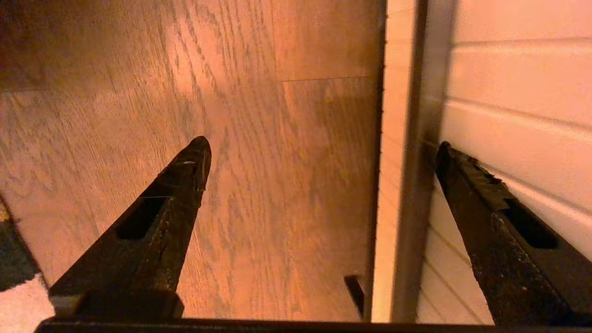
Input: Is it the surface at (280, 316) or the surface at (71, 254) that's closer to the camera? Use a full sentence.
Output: For the surface at (280, 316) versus the surface at (71, 254), closer to the camera is the surface at (71, 254).
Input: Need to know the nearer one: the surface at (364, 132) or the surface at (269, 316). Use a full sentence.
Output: Of the surface at (364, 132) and the surface at (269, 316), the lower depth value goes to the surface at (364, 132).
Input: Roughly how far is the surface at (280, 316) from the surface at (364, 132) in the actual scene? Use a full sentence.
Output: In the real scene, the surface at (280, 316) and the surface at (364, 132) are separated by 34.4 cm, point to point.
